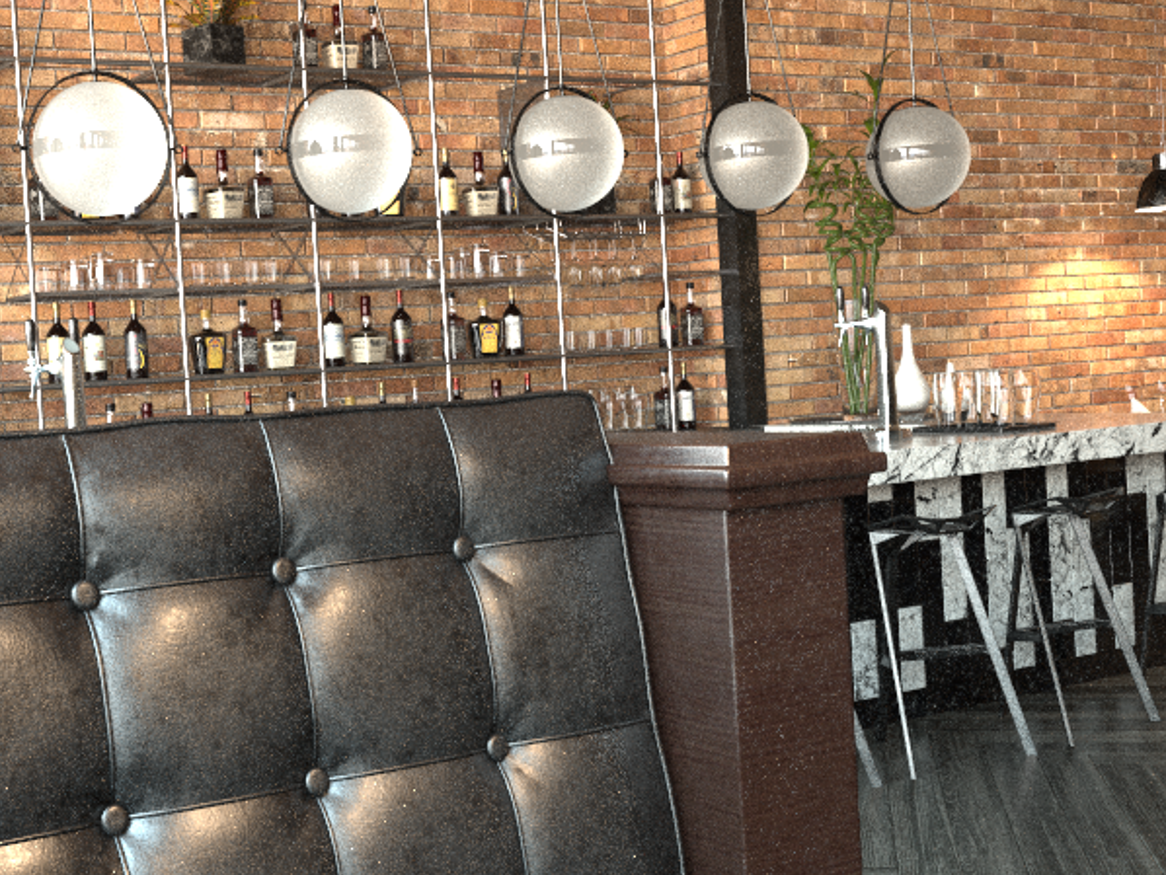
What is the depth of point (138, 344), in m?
6.326
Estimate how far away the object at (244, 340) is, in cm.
658.2
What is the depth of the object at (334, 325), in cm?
678.0
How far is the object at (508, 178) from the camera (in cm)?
718.5
